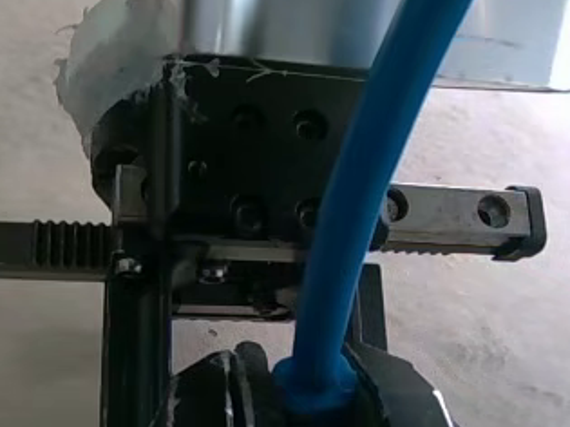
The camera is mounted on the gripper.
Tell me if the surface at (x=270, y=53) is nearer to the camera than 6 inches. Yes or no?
Yes

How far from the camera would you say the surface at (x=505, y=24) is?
It's 3.8 inches away.

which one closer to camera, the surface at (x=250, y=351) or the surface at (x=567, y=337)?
The surface at (x=250, y=351) is in front.

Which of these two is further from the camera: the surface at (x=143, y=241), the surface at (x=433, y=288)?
The surface at (x=433, y=288), by depth.

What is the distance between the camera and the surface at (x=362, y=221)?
Looks like 2.8 inches.

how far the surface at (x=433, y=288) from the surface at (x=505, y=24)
Best guess: 4.1 inches.

